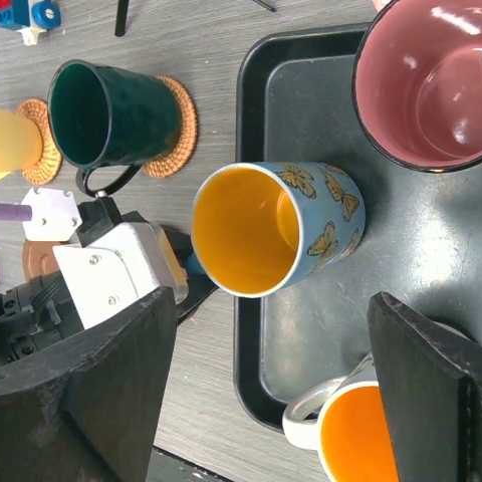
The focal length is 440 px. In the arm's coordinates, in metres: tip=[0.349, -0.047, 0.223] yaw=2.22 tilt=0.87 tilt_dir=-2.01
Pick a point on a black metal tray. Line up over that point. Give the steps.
Black metal tray: pixel (455, 248)
Going straight down, the gripper lands at: (409, 238)
Gap right in the picture ~ 0.034 m
Gap up in the picture ~ -0.005 m
Picture right, in the arm's axes = (cos(yaw), sin(yaw)) = (cos(2.22), sin(2.22)) = (-0.605, 0.797)
Picture up, in the arm's axes = (-sin(yaw), cos(yaw)) = (-0.797, -0.605)
Move = gap right * picture right + gap up * picture up = 0.034 * (-0.605, 0.797) + (-0.005) * (-0.797, -0.605) = (-0.017, 0.030) m
New position = tip + move = (0.349, -0.047) + (-0.017, 0.030) = (0.332, -0.017) m
Length of the move = sqrt((-0.017)**2 + 0.030**2) = 0.034 m
Lined up already (within 0.02 m)? 0.034 >= 0.02, so no
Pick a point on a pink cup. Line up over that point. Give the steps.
Pink cup: pixel (452, 70)
Going straight down, the gripper lands at: (409, 238)
Gap right in the picture ~ 0.028 m
Gap up in the picture ~ 0.118 m
Picture right, in the arm's axes = (cos(yaw), sin(yaw)) = (cos(2.22), sin(2.22)) = (-0.605, 0.797)
Picture up, in the arm's axes = (-sin(yaw), cos(yaw)) = (-0.797, -0.605)
Move = gap right * picture right + gap up * picture up = 0.028 * (-0.605, 0.797) + 0.118 * (-0.797, -0.605) = (-0.111, -0.049) m
New position = tip + move = (0.349, -0.047) + (-0.111, -0.049) = (0.238, -0.096) m
Length of the move = sqrt((-0.111)**2 + (-0.049)**2) = 0.121 m
Lined up already (within 0.02 m)? 0.121 >= 0.02, so no
